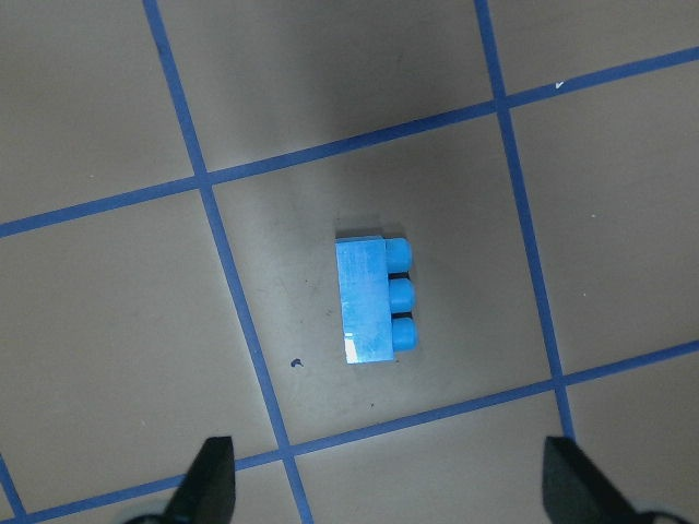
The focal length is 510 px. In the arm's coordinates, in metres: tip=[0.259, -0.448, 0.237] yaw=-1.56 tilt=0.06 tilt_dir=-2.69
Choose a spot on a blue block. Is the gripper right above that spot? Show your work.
Blue block: at (367, 259)
Going straight down, the gripper lands at: (361, 294)
Offset right in the image ≈ 0.005 m
Offset up in the image ≈ 0.026 m
Image right, in the arm's axes = (cos(yaw), sin(yaw)) = (cos(-1.56), sin(-1.56)) = (0.011, -1.000)
Image up, in the arm's axes = (-sin(yaw), cos(yaw)) = (1.000, 0.011)
Move = offset right * image right + offset up * image up = 0.005 * (0.011, -1.000) + 0.026 * (1.000, 0.011) = (0.026, -0.005) m
Goal = tip + move = (0.259, -0.448) + (0.026, -0.005) = (0.285, -0.453) m
Length of the move = sqrt(0.026^2 + (-0.005)^2) = 0.026 m
Lined up (within 0.02 m)? 0.026 >= 0.02, so no
